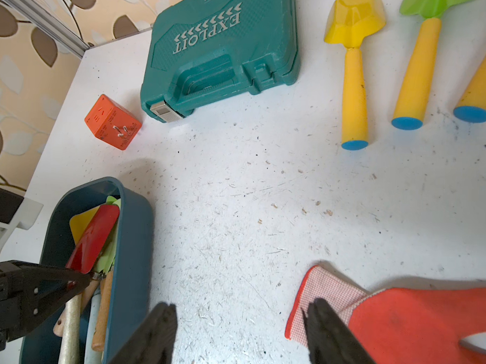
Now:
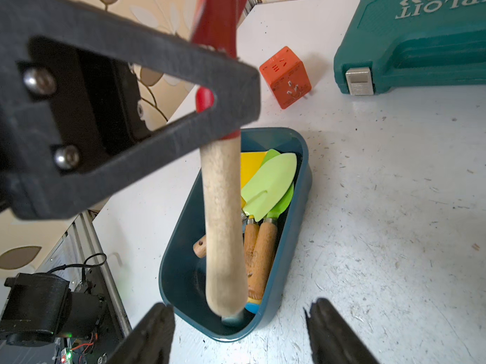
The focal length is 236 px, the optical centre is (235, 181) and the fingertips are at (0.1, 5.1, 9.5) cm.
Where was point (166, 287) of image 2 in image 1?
out of view
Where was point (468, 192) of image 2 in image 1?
[250, 179]
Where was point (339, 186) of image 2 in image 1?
[175, 207]
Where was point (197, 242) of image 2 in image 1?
[56, 323]
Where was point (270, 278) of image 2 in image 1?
[108, 326]
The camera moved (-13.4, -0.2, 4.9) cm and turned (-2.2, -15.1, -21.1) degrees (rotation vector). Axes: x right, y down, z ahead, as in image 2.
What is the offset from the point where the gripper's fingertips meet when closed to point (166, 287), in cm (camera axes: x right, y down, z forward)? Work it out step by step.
Match in image 1: out of view, so can't triangulate
Depth by eye ≈ 30.2 cm
Right of the camera ≈ -8.8 cm
Down from the camera ≈ 12.7 cm
From the fingertips = (right, down, depth) - fingertips = (-8.8, 12.7, 30.2) - (0.1, 5.1, 9.5) = (-8.9, 7.6, 20.7) cm
Between the fingers? no
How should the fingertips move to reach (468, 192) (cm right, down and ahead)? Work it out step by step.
Match in image 1: (250, 179)
Lens distortion: small
Corrected for the turn = (250, 179) rotated by (2.2, 15.1, 21.1) degrees = (315, 187)
Parallax in x = 315 - 468 = -153 px
Pixels from centre = 315 - 235 = 80 px
Depth = (focal length * move right - pixels from centre * move ahead) / parallax = (236 * (-13.4) - 80 * 4.9) / (-153) = (-3162.4 - 392) / (-153) = -3554.4 / (-153) = 23.2 cm
Right of the camera = (x - centre x) * depth / focal length = (468 - 235) * 23.2 / 236 = 22.9 cm
Down from the camera = (y - centre y) * depth / focal length = (192 - 181) * 23.2 / 236 = 1.1 cm
From the fingertips = (right, down, depth) - fingertips = (22.9, 1.1, 23.2) - (0.1, 5.1, 9.5) = (22.8, -4.0, 13.7) cm
Between the fingers? no
